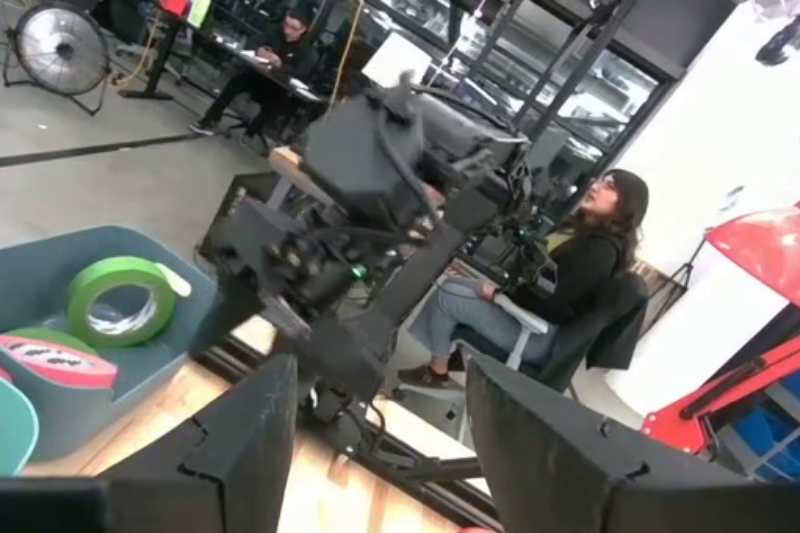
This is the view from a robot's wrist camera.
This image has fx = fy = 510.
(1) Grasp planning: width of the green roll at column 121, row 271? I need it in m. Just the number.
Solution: 0.116
